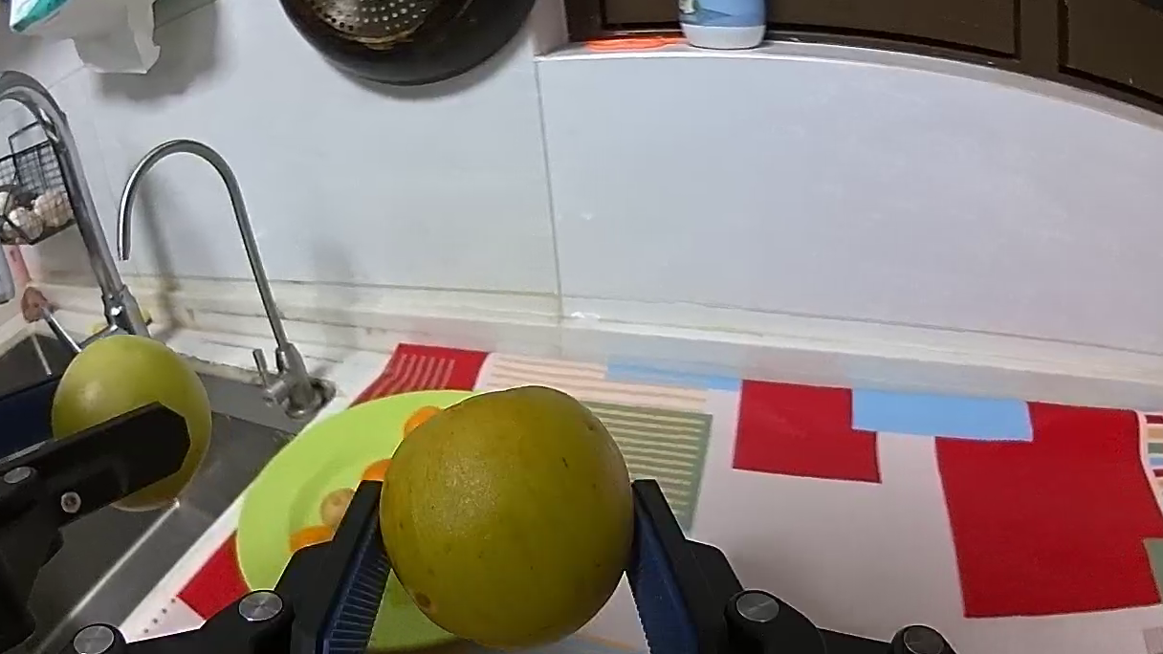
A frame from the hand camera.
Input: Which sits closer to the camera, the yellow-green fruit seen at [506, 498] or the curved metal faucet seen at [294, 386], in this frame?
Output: the yellow-green fruit
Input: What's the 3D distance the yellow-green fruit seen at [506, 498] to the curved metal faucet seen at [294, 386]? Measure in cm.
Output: 44.4 cm
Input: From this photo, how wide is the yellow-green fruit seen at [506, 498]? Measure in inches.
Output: 1.7 in
